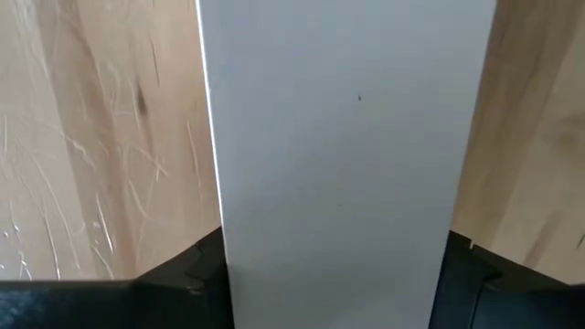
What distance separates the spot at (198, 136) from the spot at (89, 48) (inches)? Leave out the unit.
1.9
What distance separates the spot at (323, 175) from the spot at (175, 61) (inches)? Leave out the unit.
3.1
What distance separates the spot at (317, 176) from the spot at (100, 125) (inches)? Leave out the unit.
3.9
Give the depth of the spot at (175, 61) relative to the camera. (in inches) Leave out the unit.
4.3
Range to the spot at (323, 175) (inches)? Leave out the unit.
2.5
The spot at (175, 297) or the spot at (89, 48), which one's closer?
spot at (175, 297)
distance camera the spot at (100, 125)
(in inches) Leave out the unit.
4.6
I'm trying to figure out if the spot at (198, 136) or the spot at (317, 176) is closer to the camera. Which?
spot at (317, 176)
